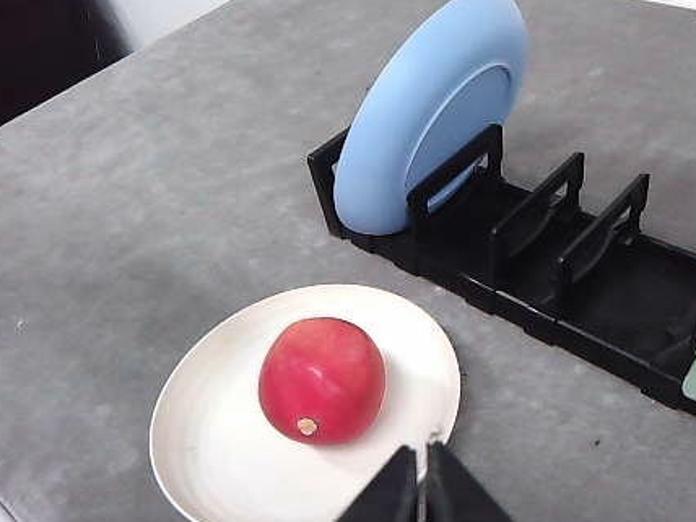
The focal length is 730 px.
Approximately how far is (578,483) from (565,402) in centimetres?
5.8

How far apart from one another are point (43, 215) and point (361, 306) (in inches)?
14.83

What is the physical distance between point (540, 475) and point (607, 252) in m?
0.18

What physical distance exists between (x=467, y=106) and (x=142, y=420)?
315 mm

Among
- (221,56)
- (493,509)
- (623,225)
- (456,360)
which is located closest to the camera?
(493,509)

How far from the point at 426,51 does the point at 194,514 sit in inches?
12.13

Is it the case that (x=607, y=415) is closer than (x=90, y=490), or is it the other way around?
(x=607, y=415)

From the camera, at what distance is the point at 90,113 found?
892mm

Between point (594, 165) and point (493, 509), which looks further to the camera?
point (594, 165)

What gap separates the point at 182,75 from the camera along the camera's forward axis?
3.015 ft

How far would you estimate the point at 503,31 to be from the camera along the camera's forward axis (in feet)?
1.62

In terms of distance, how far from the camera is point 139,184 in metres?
0.76

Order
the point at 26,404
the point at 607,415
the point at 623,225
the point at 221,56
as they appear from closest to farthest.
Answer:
the point at 607,415
the point at 623,225
the point at 26,404
the point at 221,56

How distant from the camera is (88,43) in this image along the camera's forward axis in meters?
1.89

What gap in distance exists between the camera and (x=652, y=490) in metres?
0.40

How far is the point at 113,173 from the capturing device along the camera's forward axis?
783 mm

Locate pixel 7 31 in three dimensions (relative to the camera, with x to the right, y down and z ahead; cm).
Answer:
(-75.1, -50.7, 174.8)

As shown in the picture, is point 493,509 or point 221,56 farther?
point 221,56

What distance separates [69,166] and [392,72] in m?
0.48

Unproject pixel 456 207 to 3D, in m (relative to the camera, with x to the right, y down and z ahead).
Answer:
(0.086, -0.043, 0.584)

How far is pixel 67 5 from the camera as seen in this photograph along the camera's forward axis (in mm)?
1814

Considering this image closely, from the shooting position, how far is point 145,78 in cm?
93.1

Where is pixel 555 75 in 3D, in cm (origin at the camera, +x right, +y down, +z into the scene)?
(21.3, -19.0, 74.8)
